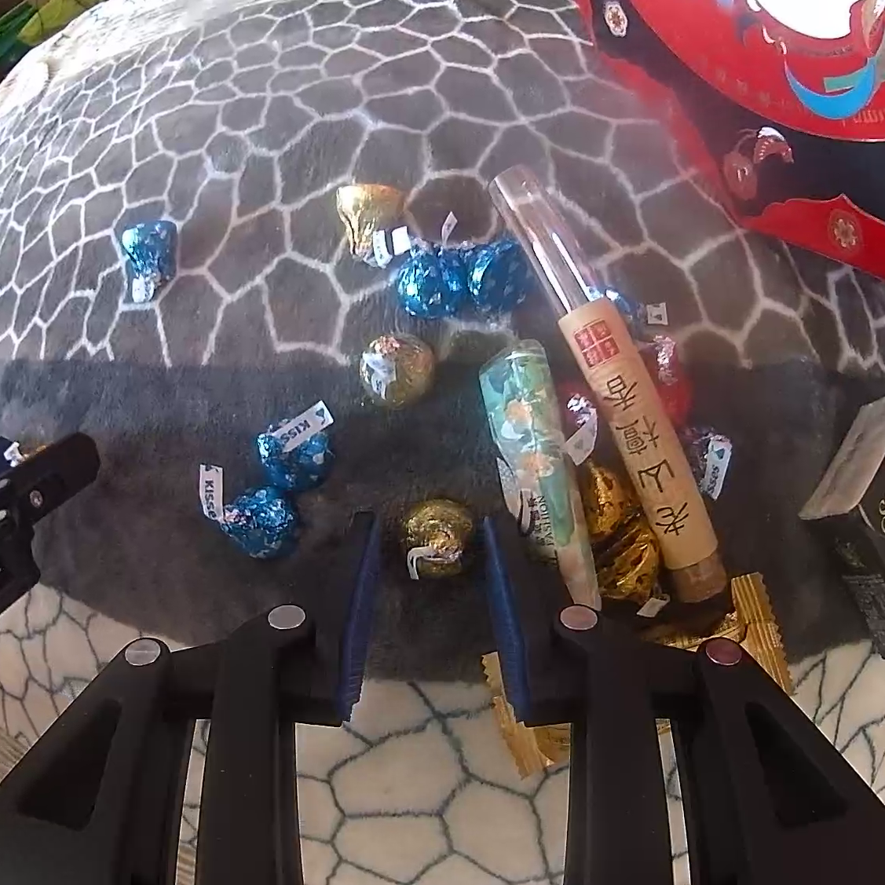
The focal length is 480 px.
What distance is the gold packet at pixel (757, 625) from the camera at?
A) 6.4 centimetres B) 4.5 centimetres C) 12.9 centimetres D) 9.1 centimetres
D
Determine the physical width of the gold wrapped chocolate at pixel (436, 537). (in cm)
1.8 centimetres
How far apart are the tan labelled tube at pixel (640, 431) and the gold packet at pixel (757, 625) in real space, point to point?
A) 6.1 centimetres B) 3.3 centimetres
A
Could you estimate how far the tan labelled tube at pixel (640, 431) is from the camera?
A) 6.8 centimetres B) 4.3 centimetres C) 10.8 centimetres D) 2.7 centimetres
C
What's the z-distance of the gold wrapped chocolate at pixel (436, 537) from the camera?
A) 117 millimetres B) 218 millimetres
A
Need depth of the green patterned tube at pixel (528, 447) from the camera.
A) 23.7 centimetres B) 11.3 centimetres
B
